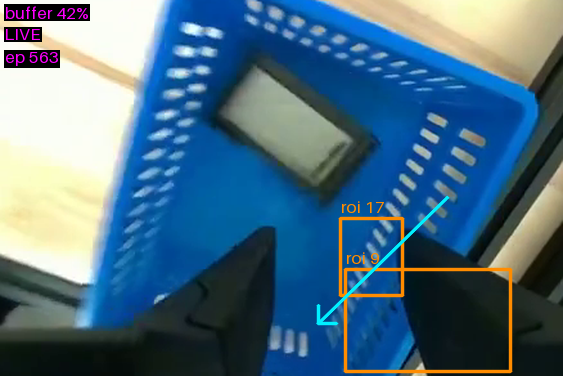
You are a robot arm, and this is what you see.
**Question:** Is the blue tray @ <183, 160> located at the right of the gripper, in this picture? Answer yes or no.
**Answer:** No.

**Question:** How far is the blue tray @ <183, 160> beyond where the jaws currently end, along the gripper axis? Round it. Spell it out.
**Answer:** Seven centimetres.

